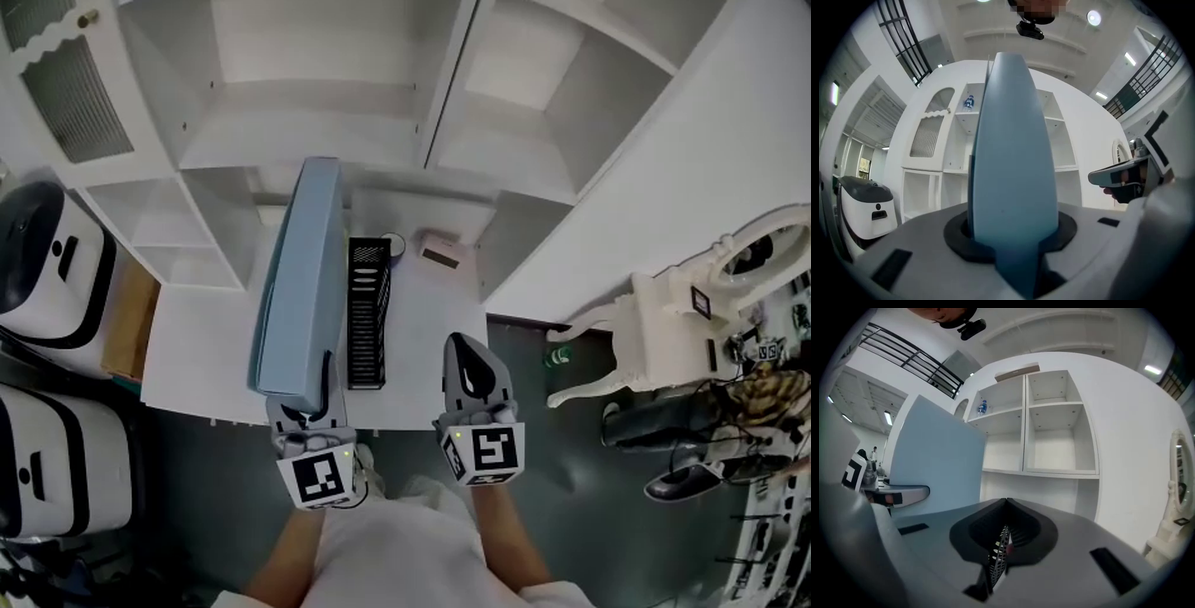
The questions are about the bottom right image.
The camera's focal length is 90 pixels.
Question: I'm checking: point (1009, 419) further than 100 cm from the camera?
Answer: no

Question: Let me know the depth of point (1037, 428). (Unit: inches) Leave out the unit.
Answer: 22.1

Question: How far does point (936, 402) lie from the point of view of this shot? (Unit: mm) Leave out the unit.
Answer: 1422

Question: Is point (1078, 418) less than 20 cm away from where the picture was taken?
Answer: no

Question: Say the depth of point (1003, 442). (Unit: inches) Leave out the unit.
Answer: 26.9

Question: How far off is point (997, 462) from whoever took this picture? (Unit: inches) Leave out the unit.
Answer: 26.3

